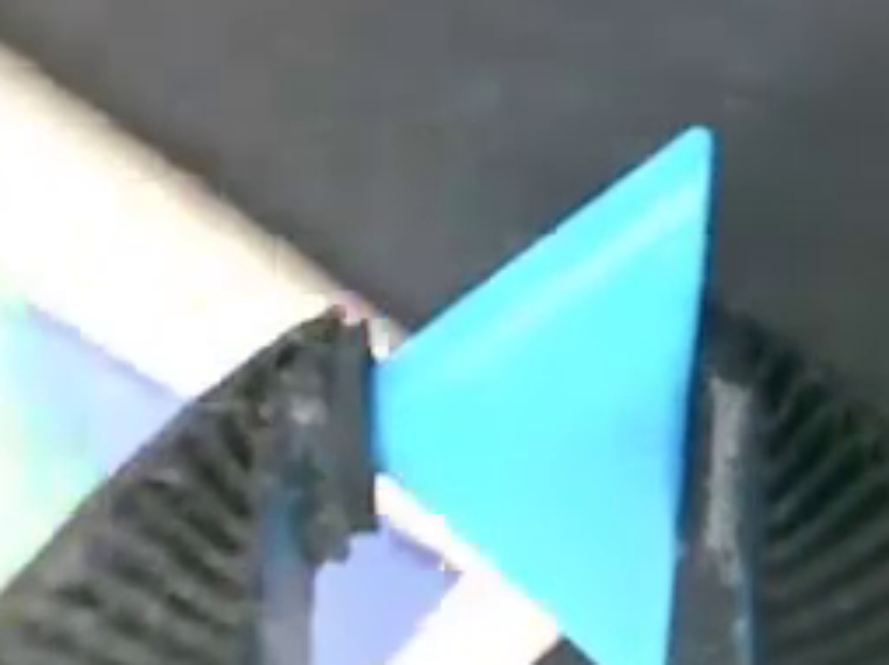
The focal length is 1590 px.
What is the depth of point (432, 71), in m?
0.14
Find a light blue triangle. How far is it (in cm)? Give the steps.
Pixel: (530, 414)
Opposite edges: (374, 386), (688, 417)
Apparent size = sqrt((688 - 374)**2 + (417 - 386)**2) = 316 px
Actual size ~ 2.5 cm
Depth = focal length * actual size / apparent size = 1590 * 2.5 / 316 = 12.6 cm
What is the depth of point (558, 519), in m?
0.13
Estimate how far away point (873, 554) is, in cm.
10.3
